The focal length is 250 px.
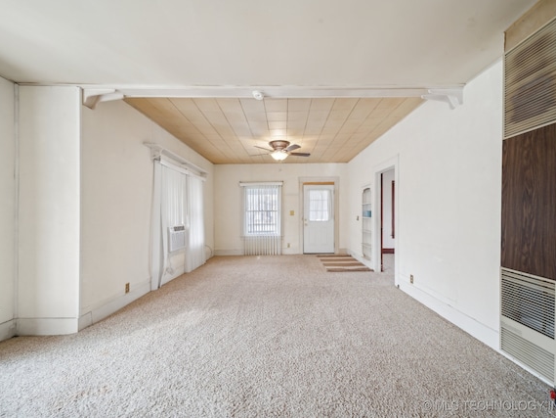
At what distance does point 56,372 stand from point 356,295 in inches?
126

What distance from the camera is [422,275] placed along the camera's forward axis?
323 centimetres

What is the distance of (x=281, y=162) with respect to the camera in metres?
6.93

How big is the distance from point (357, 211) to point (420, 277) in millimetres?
3032

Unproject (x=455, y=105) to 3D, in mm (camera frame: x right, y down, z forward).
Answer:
(1865, -1084, 2553)

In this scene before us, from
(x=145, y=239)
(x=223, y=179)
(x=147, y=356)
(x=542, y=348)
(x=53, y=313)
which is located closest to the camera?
(x=542, y=348)

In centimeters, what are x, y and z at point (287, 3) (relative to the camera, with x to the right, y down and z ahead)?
(6, -125, 152)

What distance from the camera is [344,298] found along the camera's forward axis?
3.41 metres

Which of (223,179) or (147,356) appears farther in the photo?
(223,179)

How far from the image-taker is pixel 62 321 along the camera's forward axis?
101 inches

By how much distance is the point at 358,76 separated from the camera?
7.66 feet

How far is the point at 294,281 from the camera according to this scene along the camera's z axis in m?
4.30

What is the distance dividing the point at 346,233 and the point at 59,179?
6125 millimetres

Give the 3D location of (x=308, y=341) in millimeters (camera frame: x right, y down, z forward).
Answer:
(282, 1195, 2273)

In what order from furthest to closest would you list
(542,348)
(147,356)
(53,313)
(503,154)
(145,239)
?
(145,239)
(53,313)
(147,356)
(503,154)
(542,348)

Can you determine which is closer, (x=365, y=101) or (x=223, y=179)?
(x=365, y=101)

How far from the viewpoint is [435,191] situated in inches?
116

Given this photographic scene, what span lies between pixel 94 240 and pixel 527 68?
3.95 m

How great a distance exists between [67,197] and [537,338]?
3.95 meters

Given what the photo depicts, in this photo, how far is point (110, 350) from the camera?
2194mm

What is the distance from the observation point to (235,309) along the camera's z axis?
3.07 meters

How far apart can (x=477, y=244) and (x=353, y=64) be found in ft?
6.56

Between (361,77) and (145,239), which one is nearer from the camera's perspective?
(361,77)
